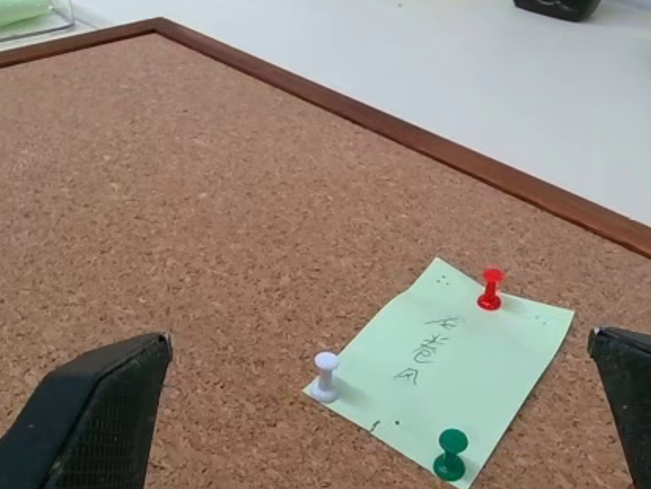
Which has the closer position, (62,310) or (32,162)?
(62,310)

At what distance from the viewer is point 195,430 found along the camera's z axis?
0.154 m

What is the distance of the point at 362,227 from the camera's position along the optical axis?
0.235m

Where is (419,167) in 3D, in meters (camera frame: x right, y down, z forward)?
(0.042, -0.034, 0.277)

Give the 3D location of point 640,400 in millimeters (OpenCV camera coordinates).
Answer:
(45, 22, 85)

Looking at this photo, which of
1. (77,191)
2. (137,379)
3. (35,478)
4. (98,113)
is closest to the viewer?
(35,478)

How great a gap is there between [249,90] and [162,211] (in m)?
0.126

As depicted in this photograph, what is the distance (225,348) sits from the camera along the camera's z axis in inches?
7.05

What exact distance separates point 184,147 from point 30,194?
2.75 inches

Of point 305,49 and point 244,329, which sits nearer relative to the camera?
point 244,329

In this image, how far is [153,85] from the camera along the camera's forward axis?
33.8cm

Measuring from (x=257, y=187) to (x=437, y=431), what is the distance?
0.439 feet

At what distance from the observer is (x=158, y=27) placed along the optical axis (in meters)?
0.412

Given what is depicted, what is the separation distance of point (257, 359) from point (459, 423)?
0.060 meters

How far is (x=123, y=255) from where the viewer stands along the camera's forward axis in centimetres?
21.3

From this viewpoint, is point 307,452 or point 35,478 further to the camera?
point 307,452

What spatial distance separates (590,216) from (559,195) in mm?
18

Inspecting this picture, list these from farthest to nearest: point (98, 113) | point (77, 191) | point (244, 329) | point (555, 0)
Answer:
point (555, 0) → point (98, 113) → point (77, 191) → point (244, 329)

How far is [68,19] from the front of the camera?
0.450m

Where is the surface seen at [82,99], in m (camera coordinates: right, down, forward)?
(-0.124, -0.073, 0.317)

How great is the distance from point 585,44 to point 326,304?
381mm

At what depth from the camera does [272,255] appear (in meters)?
0.218

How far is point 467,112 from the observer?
35.4 centimetres
